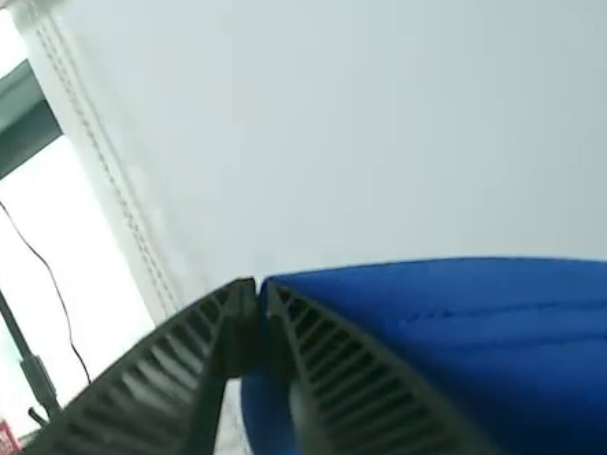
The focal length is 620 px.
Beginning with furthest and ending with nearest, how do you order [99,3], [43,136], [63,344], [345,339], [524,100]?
[63,344], [43,136], [99,3], [524,100], [345,339]

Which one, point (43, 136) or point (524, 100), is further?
point (43, 136)

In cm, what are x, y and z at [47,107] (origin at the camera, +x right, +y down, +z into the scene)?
(-30.9, -14.5, 73.7)

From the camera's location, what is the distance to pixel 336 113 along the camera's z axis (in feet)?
1.827

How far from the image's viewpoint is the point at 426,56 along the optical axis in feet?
1.733

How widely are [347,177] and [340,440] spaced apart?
48.7 centimetres

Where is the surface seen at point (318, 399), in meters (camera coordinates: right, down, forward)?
(0.002, 0.026, 0.097)

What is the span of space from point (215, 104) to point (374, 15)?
0.168 meters

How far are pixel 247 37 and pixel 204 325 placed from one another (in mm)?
485

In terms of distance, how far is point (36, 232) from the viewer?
0.812 m

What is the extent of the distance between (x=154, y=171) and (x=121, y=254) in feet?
0.300

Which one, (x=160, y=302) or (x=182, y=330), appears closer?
(x=182, y=330)

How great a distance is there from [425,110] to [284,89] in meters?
0.129

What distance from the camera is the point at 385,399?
3.75 inches

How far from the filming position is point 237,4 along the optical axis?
1.821 ft

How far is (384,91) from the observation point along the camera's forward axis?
543mm

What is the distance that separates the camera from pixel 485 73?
521mm

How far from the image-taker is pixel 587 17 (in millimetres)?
492

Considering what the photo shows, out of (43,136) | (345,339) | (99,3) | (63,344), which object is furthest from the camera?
(63,344)

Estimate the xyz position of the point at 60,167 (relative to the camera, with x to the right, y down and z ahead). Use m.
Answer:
(-0.304, -0.075, 0.769)

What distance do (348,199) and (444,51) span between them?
155mm

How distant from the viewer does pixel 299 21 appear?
1.791ft
